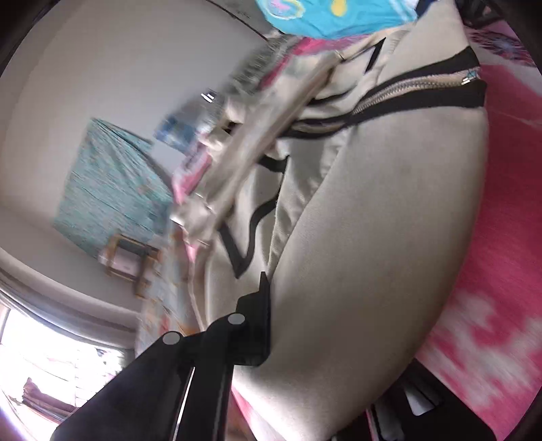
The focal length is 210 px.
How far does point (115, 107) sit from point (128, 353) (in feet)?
7.07

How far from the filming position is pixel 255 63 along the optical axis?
0.52 m

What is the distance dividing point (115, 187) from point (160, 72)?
1.14 m

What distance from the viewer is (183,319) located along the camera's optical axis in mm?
305

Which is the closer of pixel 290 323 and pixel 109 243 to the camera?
pixel 290 323

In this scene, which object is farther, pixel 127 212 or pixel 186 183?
pixel 127 212

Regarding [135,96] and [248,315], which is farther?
[135,96]

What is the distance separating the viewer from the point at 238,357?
6.4 cm

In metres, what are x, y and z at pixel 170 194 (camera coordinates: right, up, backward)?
(-0.944, 0.325, -1.811)

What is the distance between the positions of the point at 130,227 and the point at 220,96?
68.66 inches

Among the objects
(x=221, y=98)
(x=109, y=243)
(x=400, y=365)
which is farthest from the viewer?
(x=109, y=243)

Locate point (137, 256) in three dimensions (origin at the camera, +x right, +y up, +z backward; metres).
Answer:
(-1.312, -0.271, -1.758)

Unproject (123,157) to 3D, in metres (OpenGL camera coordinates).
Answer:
(-1.328, 0.652, -1.470)

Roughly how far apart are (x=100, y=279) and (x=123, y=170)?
40.85 inches

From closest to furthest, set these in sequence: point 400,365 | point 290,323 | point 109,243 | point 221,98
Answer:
point 400,365
point 290,323
point 221,98
point 109,243

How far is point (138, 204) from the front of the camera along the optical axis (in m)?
1.70

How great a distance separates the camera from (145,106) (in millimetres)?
1364

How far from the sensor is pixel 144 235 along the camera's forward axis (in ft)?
6.01

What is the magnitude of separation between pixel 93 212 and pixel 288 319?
89.03 inches

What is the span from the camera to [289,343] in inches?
2.77

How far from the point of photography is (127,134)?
140.8 cm

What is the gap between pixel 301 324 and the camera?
7.3 cm

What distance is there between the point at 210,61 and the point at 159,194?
136.5 centimetres
